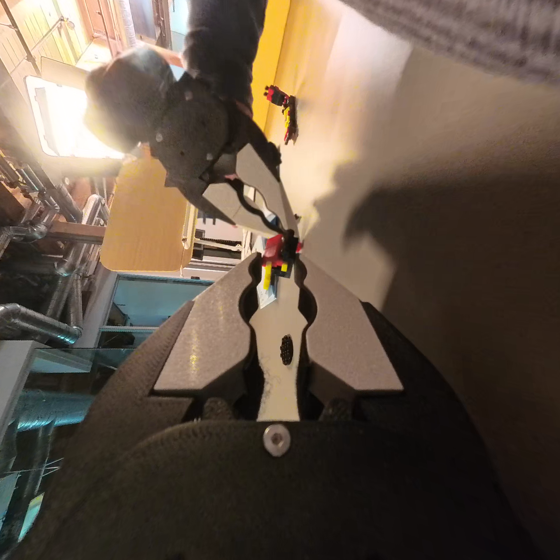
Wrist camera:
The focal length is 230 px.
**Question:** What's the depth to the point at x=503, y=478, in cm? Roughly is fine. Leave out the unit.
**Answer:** 7

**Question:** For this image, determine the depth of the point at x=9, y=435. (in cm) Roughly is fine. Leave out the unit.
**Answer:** 254

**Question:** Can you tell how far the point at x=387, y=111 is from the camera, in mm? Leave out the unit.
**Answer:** 138

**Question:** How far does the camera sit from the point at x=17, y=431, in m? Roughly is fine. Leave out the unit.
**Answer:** 2.67

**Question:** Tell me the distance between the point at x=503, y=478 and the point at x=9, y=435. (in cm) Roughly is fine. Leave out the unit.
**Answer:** 419

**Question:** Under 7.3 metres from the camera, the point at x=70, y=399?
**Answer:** Yes.

